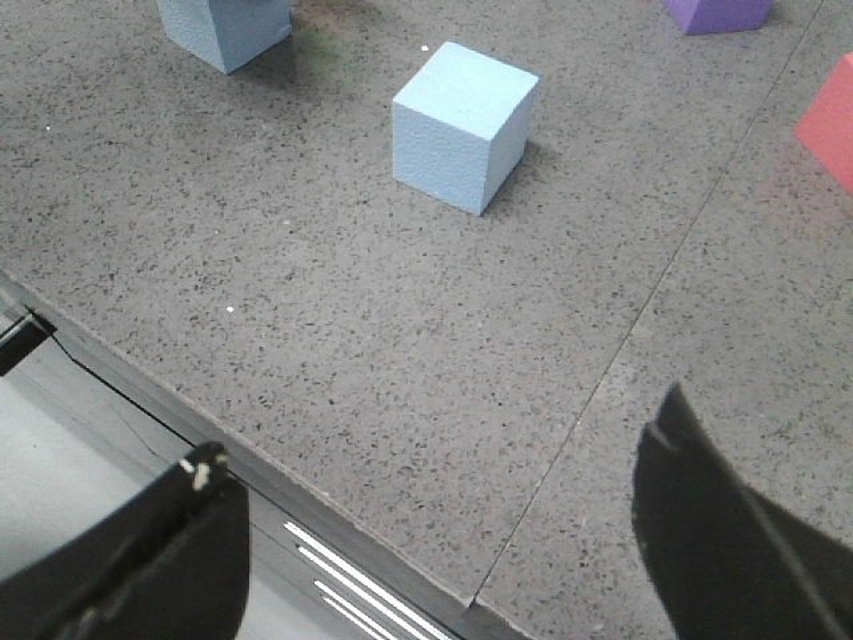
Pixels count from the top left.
- How much do I need to move up or down, in my own frame, to center the gripper on the red cube?
- Should be 2.8cm up.
- Compute the lateral displacement of the red cube from the center of the fingertips.
- Around 24.3cm to the right.
- remaining gripper advance to the red cube?
- It's 32.5cm.
